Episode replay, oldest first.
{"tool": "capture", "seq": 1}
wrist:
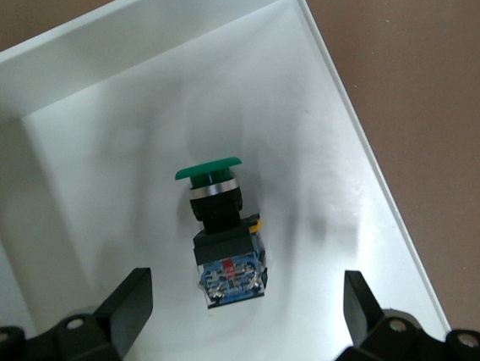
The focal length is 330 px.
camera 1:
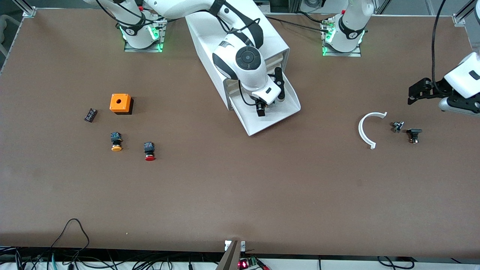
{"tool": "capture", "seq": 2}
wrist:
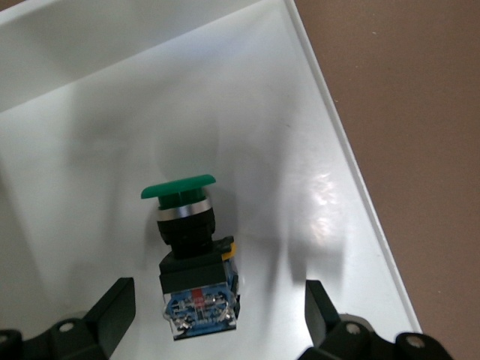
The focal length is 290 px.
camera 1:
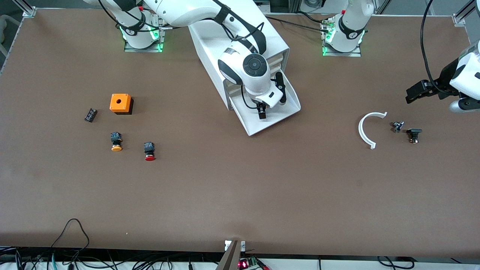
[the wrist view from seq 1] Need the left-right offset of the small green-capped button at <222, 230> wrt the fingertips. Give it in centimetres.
Left: 1.6 cm
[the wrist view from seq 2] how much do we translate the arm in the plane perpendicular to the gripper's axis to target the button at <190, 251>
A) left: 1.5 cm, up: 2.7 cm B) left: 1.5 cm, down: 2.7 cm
A
